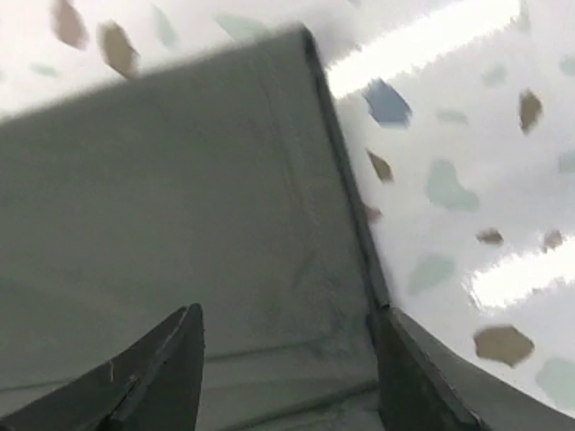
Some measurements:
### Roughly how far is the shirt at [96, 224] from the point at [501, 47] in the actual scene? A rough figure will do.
Best guess: 0.17 m.

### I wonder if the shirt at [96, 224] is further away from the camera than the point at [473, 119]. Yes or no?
yes

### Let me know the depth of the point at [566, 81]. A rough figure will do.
Depth: 0.20 m.

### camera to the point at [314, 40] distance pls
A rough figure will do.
0.22 m, roughly.

